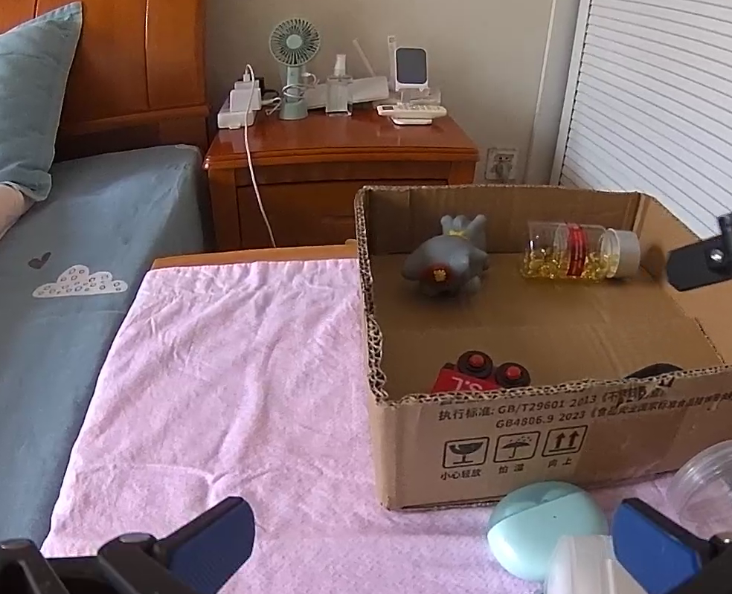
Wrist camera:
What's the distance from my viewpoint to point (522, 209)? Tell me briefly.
The distance from the camera to point (522, 209) is 442 mm.
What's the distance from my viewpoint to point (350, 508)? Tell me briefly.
The distance from the camera to point (350, 508) is 262 mm.
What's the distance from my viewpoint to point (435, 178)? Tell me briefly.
The distance from the camera to point (435, 178) is 979 mm.
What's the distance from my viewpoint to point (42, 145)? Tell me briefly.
The distance from the camera to point (42, 145) is 834 mm.
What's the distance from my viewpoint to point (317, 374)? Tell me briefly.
The distance from the camera to point (317, 374) is 349 mm.
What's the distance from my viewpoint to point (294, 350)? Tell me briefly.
The distance from the camera to point (294, 350) is 370 mm.
